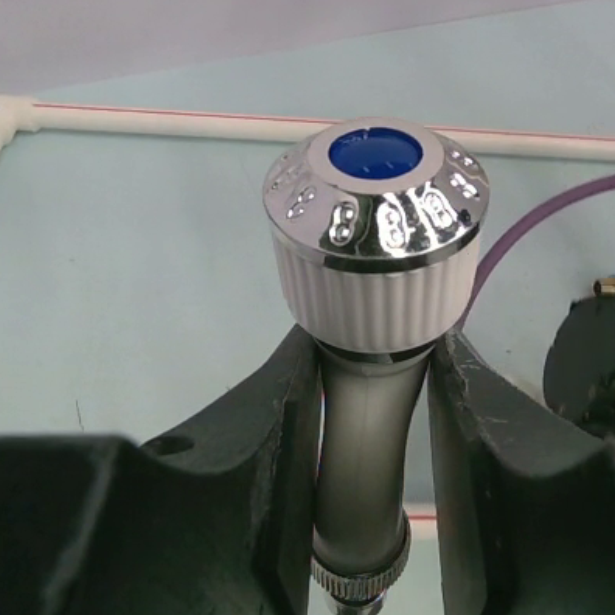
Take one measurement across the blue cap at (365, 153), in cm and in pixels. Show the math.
Actual size ≈ 1.7 cm
Edge pixels: (330, 153), (421, 153)
Apparent size = 421 − 330 = 91 px
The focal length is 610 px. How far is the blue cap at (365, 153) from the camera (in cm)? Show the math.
Distance = focal length × actual size ÷ apparent size = 610 × 1.7 ÷ 91 = 11.4 cm
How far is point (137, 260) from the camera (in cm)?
52.5
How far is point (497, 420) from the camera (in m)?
0.084
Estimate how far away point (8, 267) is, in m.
0.508
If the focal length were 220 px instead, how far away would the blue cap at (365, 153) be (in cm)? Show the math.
Distance = focal length × actual size ÷ apparent size = 220 × 1.7 ÷ 91 = 4.1 cm
